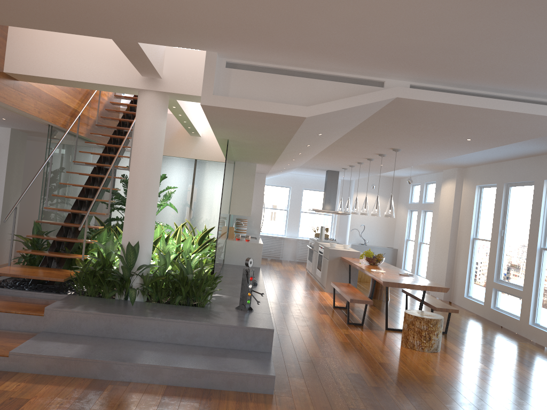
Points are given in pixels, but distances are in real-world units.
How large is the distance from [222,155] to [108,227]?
3112 mm

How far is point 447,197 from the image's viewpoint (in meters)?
9.93

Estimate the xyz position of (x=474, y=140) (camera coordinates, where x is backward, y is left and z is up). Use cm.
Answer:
(-548, -232, 75)

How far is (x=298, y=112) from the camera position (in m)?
3.91

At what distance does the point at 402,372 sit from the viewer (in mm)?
4714

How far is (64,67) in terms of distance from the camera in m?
4.89

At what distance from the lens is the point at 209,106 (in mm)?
3902

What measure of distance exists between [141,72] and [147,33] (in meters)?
1.23

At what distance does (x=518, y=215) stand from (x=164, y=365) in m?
6.25

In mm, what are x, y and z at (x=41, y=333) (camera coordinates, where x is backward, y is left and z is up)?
(-4226, 2071, -1146)

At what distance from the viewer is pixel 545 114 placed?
4.03 meters

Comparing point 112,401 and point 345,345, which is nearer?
point 112,401

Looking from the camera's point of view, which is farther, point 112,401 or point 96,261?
point 96,261

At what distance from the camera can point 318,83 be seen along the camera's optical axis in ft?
13.3

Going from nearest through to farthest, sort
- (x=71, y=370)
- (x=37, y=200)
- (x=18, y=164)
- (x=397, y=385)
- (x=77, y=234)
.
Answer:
1. (x=71, y=370)
2. (x=397, y=385)
3. (x=77, y=234)
4. (x=18, y=164)
5. (x=37, y=200)

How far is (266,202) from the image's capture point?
13975 millimetres

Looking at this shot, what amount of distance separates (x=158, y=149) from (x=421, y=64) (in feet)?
9.15

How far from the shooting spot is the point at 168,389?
12.1ft

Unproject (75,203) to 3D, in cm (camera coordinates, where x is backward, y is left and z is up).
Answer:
(-632, 265, 2)

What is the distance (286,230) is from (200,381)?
10.2 m

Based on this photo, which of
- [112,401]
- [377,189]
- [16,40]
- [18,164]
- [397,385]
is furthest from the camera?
[377,189]

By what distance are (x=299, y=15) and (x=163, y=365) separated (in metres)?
2.79

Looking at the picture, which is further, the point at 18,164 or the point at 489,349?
the point at 18,164
